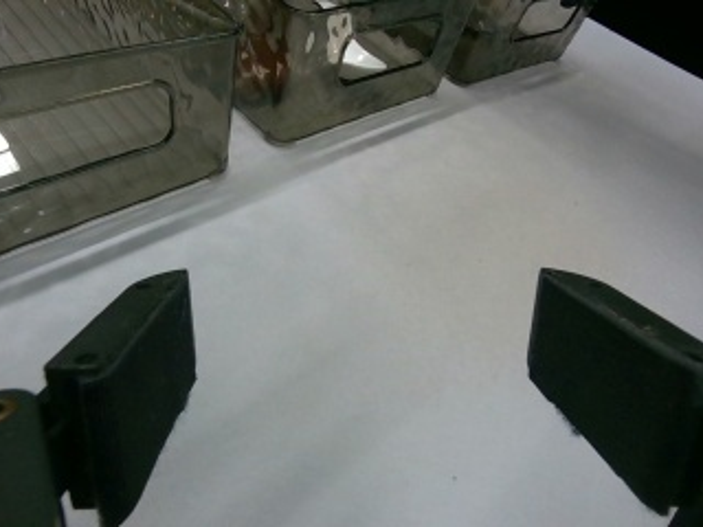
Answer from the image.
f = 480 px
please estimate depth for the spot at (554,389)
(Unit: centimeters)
In camera coordinates, the spot at (554,389) has a depth of 9.5 cm.
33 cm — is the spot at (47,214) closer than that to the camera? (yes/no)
Yes
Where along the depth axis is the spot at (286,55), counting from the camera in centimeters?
The camera sees the spot at (286,55) at a depth of 22.7 cm.
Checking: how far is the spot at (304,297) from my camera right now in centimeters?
Measured from the camera, the spot at (304,297) is 21.0 cm away.
